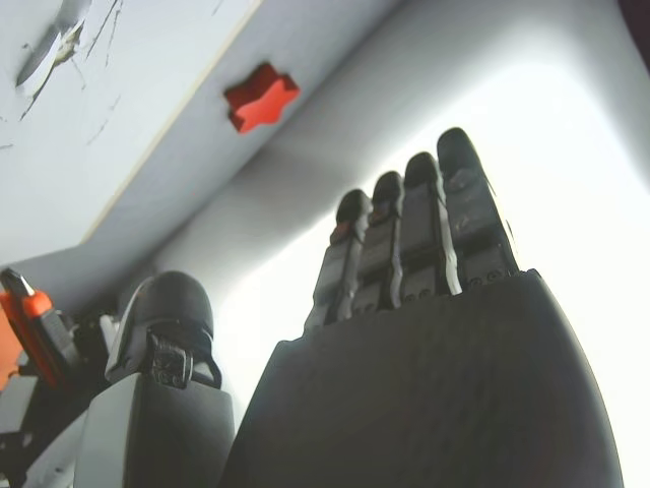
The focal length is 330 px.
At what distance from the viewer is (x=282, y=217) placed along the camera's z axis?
0.402 metres

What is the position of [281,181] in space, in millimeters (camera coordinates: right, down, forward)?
(-77, -91, 389)

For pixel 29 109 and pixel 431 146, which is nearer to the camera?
pixel 29 109

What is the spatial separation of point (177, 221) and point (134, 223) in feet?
0.251

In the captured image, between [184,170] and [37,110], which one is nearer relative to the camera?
[37,110]

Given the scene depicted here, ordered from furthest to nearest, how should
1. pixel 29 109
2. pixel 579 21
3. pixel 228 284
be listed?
pixel 228 284 > pixel 579 21 > pixel 29 109

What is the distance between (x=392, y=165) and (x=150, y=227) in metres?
0.272

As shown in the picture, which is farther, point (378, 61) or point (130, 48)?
point (378, 61)

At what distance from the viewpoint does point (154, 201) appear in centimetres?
31.8

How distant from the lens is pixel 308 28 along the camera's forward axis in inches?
9.40

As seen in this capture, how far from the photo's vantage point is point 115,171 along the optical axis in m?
0.230

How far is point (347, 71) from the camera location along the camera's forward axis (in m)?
0.329

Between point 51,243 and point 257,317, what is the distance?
240mm

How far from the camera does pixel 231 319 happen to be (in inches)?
18.02

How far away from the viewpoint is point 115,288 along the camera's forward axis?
0.496m

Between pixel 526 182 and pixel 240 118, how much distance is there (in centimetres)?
26.5

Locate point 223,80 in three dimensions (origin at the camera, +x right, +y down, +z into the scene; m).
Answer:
(-0.084, -0.121, 0.226)

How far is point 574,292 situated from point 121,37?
39.8 cm

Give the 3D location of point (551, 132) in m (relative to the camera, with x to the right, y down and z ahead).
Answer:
(0.186, -0.116, 0.303)

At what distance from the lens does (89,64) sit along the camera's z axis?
143 mm

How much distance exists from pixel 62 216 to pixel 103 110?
0.356ft

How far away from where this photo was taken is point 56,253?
280 mm

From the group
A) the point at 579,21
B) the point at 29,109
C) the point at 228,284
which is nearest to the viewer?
the point at 29,109
